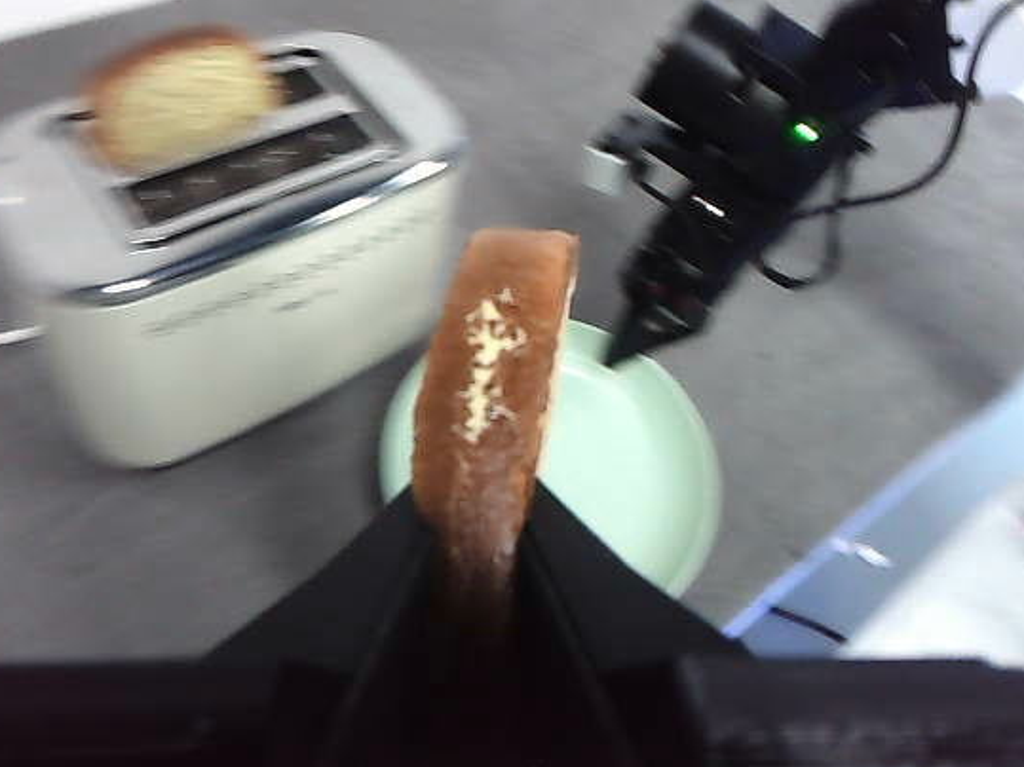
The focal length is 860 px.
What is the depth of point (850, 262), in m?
0.726
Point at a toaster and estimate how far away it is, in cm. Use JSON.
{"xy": [208, 291], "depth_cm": 42.6}
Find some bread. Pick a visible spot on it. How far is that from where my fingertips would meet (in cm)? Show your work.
Where the fingertips would meet: pixel (473, 494), depth ≈ 13.3 cm
Bread: pixel (179, 95), depth ≈ 46.3 cm
Forward = object depth − fingertip depth = 46.3 − 13.3 = 33.0 cm
Right of the fingertips ≈ -15.8 cm
Down from the fingertips ≈ -14.7 cm
Distance = √(forward² + right² + down²) = √(33.0² + (-15.8)² + (-14.7)²) = 39.4 cm
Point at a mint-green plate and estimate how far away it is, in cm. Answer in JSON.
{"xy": [631, 462], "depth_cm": 55.7}
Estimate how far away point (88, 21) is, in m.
0.823
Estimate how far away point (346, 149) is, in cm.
48.3
